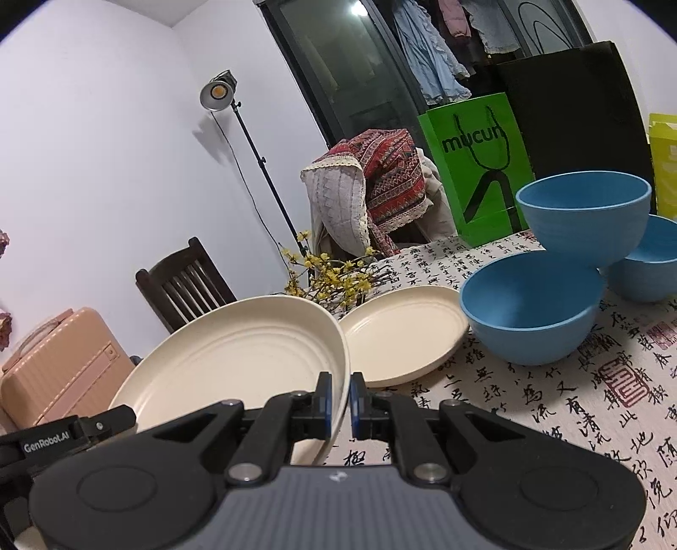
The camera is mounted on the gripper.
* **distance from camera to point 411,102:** 66.2 inches.
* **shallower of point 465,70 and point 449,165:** Point 449,165.
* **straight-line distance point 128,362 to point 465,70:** 111.4 inches.
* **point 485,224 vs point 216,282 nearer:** Point 485,224.
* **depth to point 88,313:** 19.7 inches.
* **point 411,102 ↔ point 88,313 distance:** 80.0 inches.
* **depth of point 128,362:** 22.4 inches.
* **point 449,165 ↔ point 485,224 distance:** 5.3 inches.
